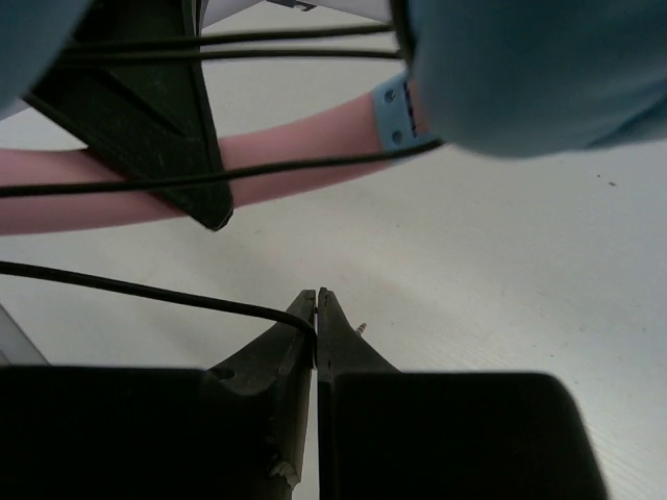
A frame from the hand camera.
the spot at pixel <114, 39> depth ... 13.8 cm
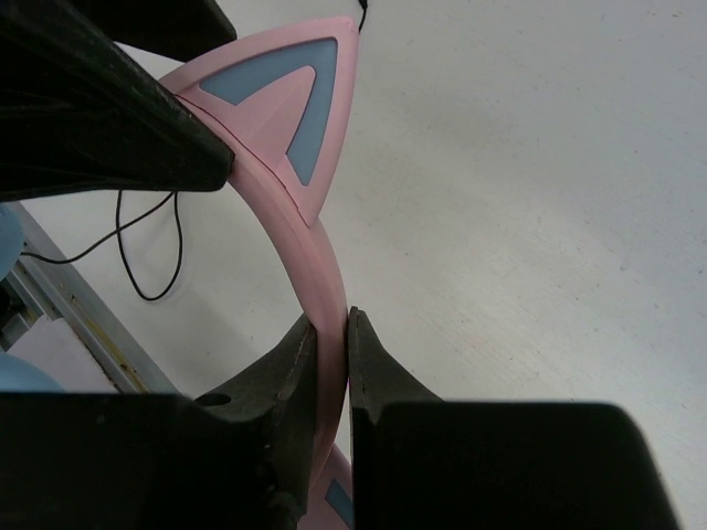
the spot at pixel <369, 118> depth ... 36.9 cm
